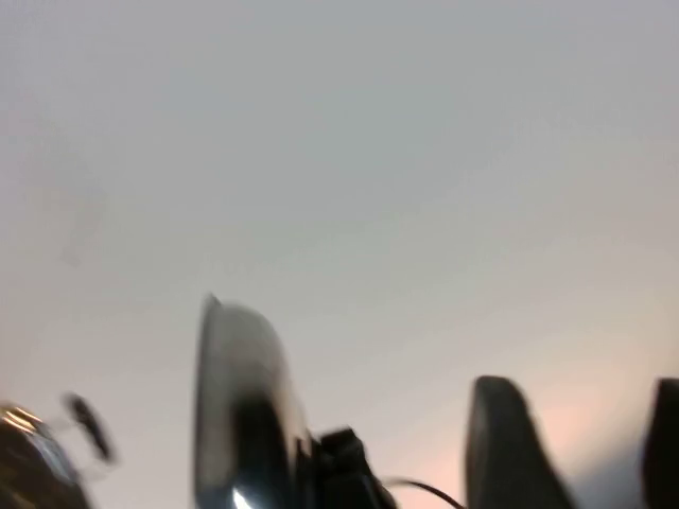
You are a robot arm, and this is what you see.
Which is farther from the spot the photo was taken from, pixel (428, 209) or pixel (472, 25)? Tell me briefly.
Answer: Comparing pixel (472, 25) and pixel (428, 209), the more distant object is pixel (428, 209).
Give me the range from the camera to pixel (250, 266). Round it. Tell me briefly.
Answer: Looking through the camera, pixel (250, 266) is about 68 cm away.
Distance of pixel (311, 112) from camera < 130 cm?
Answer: yes
